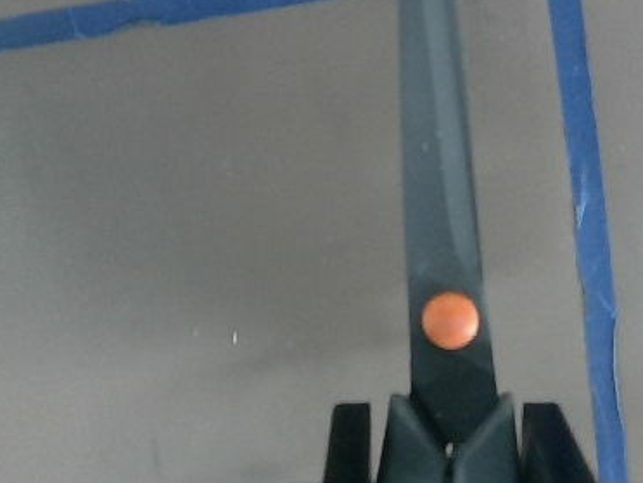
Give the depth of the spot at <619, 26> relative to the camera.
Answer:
23.8 cm
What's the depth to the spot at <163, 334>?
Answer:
27.0 cm
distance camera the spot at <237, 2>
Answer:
24.4 cm
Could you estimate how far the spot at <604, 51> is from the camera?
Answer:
24.0 cm
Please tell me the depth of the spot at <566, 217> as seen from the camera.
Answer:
25.2 cm
